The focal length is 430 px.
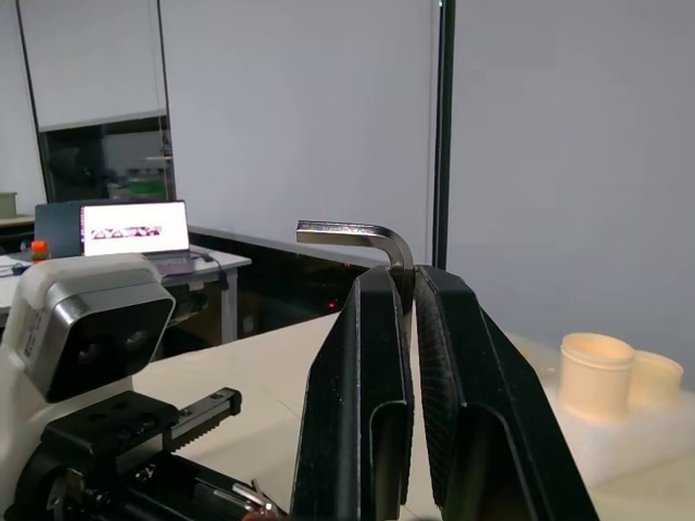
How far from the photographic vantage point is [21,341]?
0.460 feet

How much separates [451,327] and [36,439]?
0.509 feet

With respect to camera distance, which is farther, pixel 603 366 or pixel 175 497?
pixel 603 366

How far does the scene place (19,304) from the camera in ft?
0.453

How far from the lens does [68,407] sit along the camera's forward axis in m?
0.152

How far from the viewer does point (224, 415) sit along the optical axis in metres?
0.199

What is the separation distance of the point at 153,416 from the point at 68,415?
0.093ft

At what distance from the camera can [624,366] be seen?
1.245 ft

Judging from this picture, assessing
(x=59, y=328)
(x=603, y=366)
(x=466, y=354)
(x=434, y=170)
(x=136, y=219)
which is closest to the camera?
(x=466, y=354)

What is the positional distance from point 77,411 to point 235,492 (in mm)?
65

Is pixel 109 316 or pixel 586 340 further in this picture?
pixel 586 340

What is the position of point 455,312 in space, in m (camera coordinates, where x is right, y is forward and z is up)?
(0.019, 0.074, -0.009)

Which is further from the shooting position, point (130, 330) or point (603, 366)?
point (603, 366)

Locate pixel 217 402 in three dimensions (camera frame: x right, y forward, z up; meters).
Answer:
(-0.058, 0.198, -0.066)

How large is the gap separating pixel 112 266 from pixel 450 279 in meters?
0.122

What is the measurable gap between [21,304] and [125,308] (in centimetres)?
3.2

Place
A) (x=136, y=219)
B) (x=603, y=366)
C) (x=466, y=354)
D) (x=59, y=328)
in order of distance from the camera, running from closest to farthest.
(x=466, y=354)
(x=59, y=328)
(x=603, y=366)
(x=136, y=219)

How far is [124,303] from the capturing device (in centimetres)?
14.5

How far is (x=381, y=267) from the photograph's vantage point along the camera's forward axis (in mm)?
95

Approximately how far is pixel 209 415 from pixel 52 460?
0.062 meters

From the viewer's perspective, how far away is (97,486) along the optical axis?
13.9 centimetres

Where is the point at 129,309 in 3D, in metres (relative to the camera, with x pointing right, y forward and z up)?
(-0.074, 0.147, -0.017)

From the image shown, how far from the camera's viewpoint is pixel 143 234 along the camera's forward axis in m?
1.400
